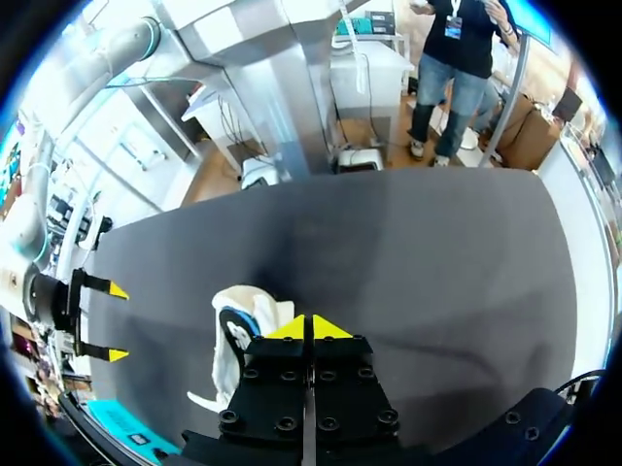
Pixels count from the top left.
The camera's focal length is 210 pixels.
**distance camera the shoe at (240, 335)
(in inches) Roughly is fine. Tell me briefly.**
Relative to the camera, the shoe at (240, 335) sits at a depth of 9 in.

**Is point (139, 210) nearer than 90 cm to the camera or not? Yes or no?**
No

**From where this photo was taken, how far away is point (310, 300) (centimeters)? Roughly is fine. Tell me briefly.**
The estimated depth of point (310, 300) from the camera is 31 cm.

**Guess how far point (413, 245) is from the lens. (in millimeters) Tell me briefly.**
Relative to the camera, point (413, 245) sits at a depth of 307 mm.

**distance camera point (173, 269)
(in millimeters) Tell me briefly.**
Point (173, 269) sits 393 mm from the camera.

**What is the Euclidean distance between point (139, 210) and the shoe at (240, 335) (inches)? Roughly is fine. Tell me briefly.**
The actual distance between point (139, 210) and the shoe at (240, 335) is close to 97 in.

